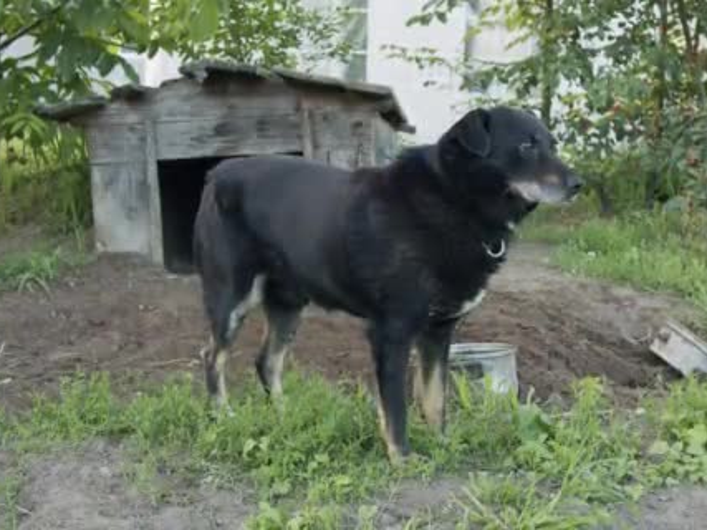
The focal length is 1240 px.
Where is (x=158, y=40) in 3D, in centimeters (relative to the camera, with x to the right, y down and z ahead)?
(-122, -140, 778)

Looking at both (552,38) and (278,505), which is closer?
(278,505)

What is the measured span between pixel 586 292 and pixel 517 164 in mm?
2885

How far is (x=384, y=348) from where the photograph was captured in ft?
14.4

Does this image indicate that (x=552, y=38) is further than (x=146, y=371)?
Yes

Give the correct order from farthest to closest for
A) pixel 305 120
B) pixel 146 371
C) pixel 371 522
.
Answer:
1. pixel 305 120
2. pixel 146 371
3. pixel 371 522

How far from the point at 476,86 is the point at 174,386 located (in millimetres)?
5222

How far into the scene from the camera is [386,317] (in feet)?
14.5

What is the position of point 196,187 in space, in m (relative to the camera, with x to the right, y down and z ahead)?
(-1.12, -0.55, 8.90)

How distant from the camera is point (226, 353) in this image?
508 centimetres

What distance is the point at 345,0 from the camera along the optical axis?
42.6 ft

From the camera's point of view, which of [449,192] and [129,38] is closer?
[449,192]

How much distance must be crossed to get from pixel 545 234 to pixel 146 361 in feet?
12.8

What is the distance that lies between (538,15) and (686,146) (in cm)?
175

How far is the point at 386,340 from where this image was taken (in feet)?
14.4

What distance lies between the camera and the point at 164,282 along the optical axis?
7158mm

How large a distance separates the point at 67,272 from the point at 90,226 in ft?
3.02

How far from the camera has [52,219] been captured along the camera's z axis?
8.28 meters

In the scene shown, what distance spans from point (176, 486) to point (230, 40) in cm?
541

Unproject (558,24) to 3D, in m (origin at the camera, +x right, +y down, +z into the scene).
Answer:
(1.53, -1.79, 9.14)

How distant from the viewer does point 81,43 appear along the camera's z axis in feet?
24.6

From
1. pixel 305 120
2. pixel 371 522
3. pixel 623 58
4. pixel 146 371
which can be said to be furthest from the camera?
pixel 623 58

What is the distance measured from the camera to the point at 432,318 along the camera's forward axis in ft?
14.7
